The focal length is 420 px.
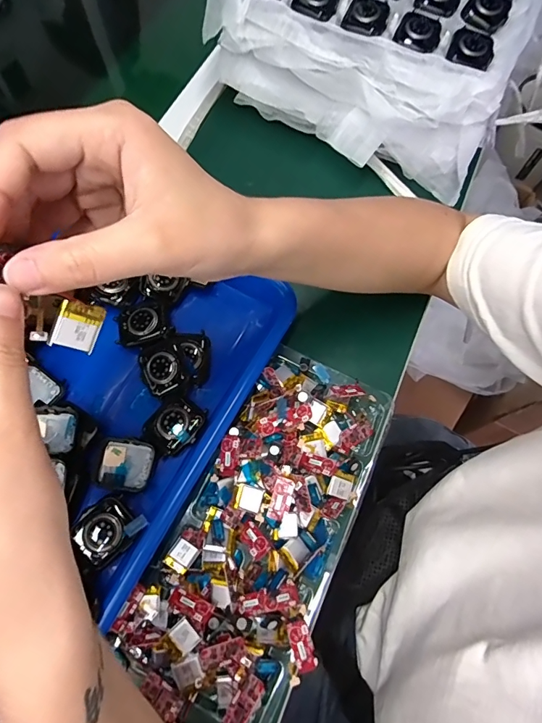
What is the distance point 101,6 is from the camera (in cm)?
77.1

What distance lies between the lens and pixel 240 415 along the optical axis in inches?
13.13

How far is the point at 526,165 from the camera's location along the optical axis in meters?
1.050

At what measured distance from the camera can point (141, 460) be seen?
12.30 inches

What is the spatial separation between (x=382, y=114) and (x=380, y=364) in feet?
0.750

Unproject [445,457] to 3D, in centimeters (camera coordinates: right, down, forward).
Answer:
(18.9, 10.4, 45.3)

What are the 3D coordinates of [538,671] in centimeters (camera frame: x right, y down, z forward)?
(12.3, 14.3, 19.3)

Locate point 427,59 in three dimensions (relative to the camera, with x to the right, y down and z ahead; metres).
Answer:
(0.134, -0.258, 0.358)

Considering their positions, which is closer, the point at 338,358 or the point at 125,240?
the point at 125,240

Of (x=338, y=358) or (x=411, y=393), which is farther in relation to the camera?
(x=411, y=393)

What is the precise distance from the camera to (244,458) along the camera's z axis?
0.308 metres

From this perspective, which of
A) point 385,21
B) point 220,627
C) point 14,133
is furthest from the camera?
point 385,21

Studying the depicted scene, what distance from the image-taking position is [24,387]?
0.149 m

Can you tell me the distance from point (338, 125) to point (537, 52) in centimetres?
86.7

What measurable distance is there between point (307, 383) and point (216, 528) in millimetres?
133

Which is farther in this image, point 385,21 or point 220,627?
point 385,21

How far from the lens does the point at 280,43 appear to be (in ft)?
1.269

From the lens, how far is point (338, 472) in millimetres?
327

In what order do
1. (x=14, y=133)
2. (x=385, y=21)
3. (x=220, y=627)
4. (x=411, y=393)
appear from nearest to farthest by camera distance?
(x=14, y=133) < (x=220, y=627) < (x=385, y=21) < (x=411, y=393)

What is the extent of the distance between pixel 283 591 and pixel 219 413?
0.134m

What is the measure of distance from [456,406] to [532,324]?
0.545 metres

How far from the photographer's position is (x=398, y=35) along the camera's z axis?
0.371 m

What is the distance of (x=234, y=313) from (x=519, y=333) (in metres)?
0.215
